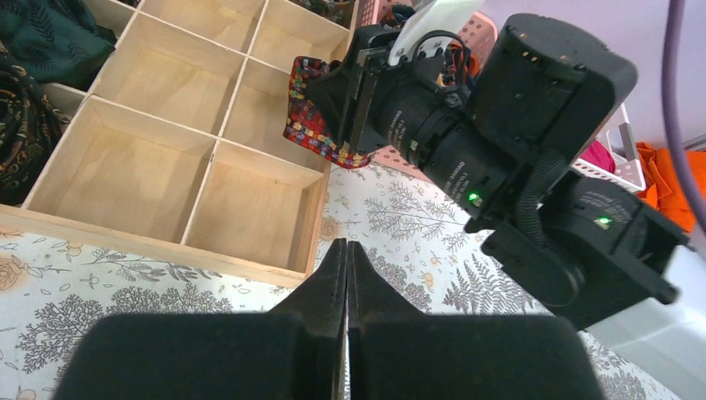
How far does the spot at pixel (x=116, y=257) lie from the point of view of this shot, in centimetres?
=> 30.9 centimetres.
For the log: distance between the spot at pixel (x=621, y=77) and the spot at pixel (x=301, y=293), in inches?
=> 6.8 inches.
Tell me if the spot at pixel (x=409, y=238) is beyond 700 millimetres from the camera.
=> No.
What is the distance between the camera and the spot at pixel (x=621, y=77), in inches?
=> 6.3 inches.
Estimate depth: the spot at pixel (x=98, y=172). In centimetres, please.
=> 32.4 centimetres.
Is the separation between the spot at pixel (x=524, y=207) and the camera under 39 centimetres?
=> Yes.
